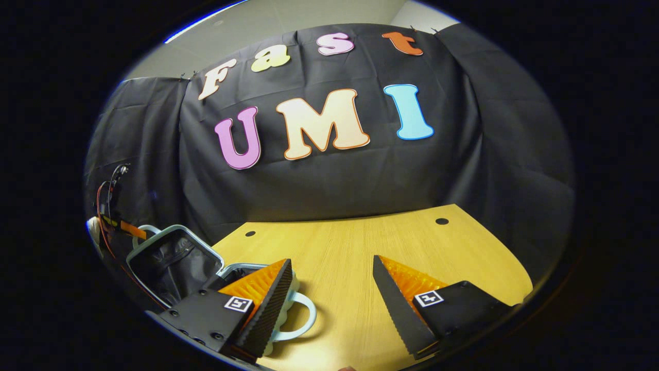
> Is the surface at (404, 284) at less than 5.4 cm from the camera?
no
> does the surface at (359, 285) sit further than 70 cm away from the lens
no
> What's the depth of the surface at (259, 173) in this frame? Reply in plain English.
It's roughly 69.8 cm from the lens.
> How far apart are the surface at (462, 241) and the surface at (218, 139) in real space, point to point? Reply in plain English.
They're about 115.7 cm apart.
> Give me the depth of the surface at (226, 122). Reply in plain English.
63.8 cm from the camera.
